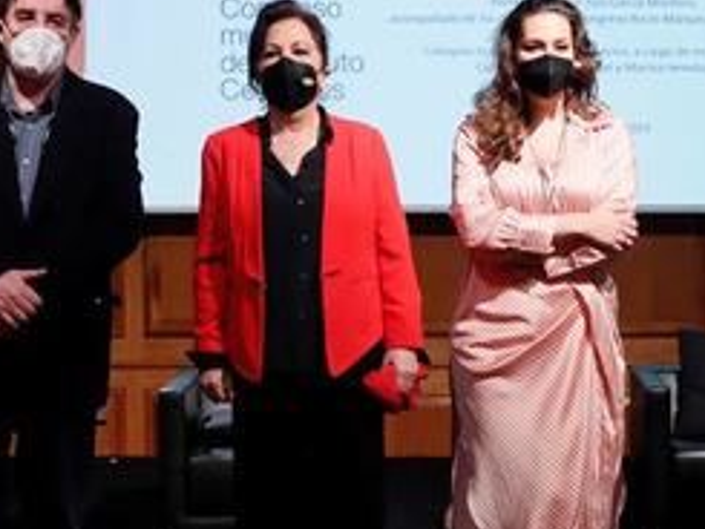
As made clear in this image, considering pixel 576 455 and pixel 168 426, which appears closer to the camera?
pixel 576 455

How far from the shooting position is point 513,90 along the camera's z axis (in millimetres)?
3382

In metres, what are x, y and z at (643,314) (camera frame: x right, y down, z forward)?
(1.23, 0.21, 6.73)

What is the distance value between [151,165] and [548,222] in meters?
3.30

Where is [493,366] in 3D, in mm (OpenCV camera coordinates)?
(293, 213, 3328)

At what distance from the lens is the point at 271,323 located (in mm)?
3217

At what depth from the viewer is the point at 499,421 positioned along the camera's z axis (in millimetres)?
3341

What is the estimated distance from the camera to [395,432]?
687 cm

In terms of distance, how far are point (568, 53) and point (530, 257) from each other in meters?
0.43

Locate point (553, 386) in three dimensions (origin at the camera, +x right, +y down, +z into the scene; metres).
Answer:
(0.42, 0.26, 3.33)

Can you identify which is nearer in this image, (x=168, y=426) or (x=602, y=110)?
(x=602, y=110)

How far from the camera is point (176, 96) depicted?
629 cm

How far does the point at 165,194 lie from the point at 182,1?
749 mm

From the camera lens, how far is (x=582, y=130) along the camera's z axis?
133 inches

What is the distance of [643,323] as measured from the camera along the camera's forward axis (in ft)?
22.1

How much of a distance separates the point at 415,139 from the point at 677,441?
1846mm

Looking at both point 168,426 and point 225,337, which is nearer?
point 225,337

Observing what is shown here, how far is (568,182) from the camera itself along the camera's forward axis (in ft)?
10.9

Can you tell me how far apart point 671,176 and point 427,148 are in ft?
3.17

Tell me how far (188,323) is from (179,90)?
104 cm

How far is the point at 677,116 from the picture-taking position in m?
6.26
